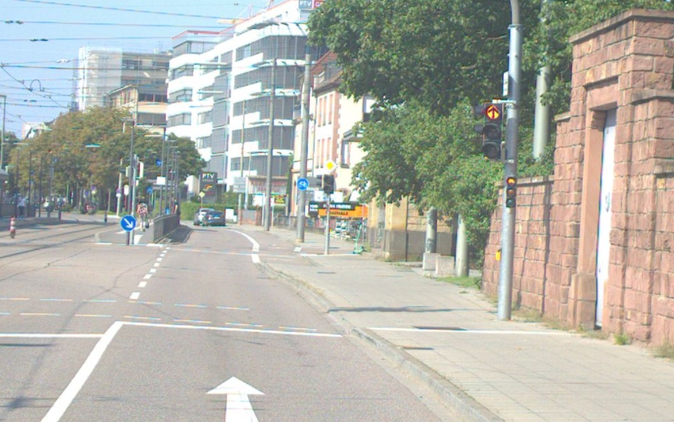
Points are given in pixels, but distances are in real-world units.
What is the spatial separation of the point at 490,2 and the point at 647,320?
1666 centimetres

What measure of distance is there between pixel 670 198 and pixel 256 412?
957cm

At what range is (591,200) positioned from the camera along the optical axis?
31.9m

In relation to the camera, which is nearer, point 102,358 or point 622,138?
point 102,358

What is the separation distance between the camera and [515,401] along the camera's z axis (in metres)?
18.0

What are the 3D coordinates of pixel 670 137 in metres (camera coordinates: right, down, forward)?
(3.75, -0.82, 26.59)

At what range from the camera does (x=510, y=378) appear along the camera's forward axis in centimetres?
2031

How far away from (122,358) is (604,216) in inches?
389

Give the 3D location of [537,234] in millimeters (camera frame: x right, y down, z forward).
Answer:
(3249, 368, 38261)

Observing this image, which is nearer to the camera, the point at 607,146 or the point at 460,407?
the point at 460,407

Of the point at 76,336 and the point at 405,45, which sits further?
the point at 405,45

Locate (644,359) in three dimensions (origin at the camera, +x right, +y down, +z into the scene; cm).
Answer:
(307, 147, 2356)

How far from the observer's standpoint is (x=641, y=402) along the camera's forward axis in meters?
18.0

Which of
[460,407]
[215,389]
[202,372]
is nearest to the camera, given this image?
[460,407]

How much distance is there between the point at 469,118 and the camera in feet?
192

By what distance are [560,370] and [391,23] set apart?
24490 mm

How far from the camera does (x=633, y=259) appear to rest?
28247 mm

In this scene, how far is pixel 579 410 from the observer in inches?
684

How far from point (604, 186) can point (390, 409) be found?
1337 centimetres

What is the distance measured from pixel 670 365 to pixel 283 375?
3.79 meters

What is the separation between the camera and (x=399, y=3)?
45554 millimetres

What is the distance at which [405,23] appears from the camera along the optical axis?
148 ft

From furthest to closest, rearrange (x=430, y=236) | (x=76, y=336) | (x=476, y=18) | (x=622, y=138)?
(x=430, y=236) → (x=476, y=18) → (x=622, y=138) → (x=76, y=336)
